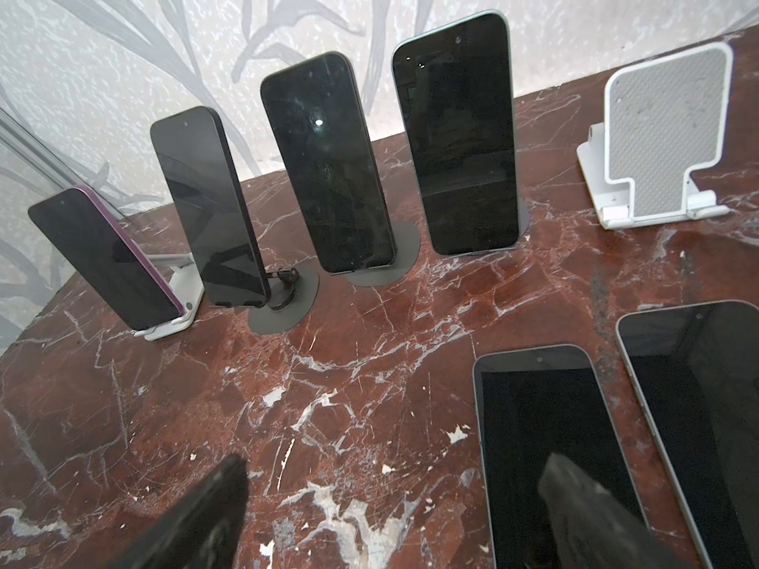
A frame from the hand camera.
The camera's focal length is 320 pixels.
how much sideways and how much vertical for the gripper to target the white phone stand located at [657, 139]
Move 18.2 cm to the right and 7.4 cm up.

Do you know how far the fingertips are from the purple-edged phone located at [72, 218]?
38.4 cm.

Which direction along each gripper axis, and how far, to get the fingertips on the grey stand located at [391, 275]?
In the end effector's own frame, reaching the grey stand located at [391, 275] takes a move of 0.4 cm to the right, 4.2 cm down and 21.7 cm forward.

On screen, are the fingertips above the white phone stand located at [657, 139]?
No.

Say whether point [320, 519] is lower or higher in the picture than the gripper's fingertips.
In the picture, point [320, 519] appears lower than the gripper's fingertips.

